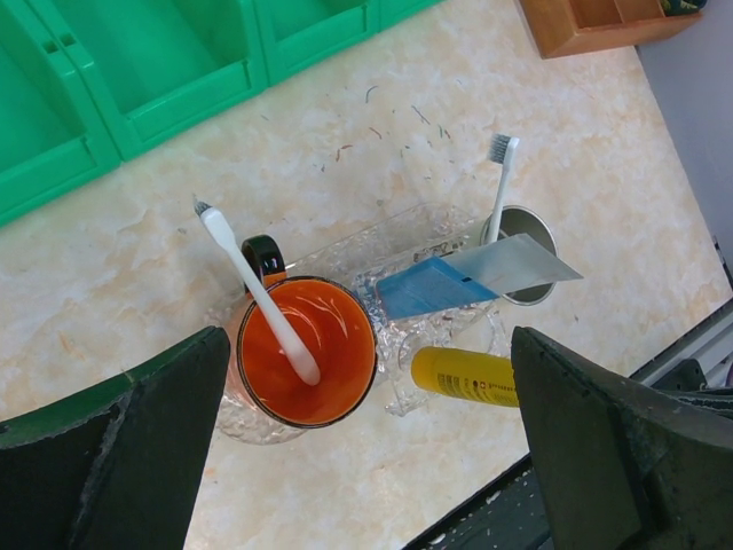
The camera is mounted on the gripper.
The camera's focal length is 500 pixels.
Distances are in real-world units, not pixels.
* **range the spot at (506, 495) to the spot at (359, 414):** 16.2 cm.
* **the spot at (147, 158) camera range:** 35.5 cm.
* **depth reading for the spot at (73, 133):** 32.1 cm.
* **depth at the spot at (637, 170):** 59.7 cm.
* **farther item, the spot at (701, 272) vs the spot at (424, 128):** The spot at (701, 272).
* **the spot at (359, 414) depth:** 39.2 cm.
